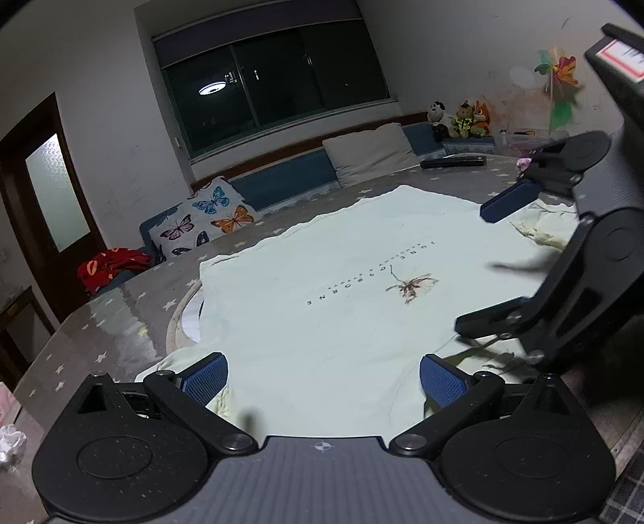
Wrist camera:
the grey star-patterned table at pixel (120, 321) depth (cm): 40.7
depth at the black remote at pixel (453, 162) (cm): 61.4
point (377, 405) depth (from camera) (cm): 15.9
point (210, 325) or the butterfly cushion at pixel (205, 221) in front: point (210, 325)
closer to viewer the bunched sleeve at pixel (543, 225) vs the grey pillow at pixel (370, 148): bunched sleeve
depth at the red cloth at pixel (112, 266) (cm): 133.3
the pale green T-shirt at pixel (322, 290) distance to camera (cm): 30.3
deeper object, point (102, 178) vs point (207, 108): point (207, 108)
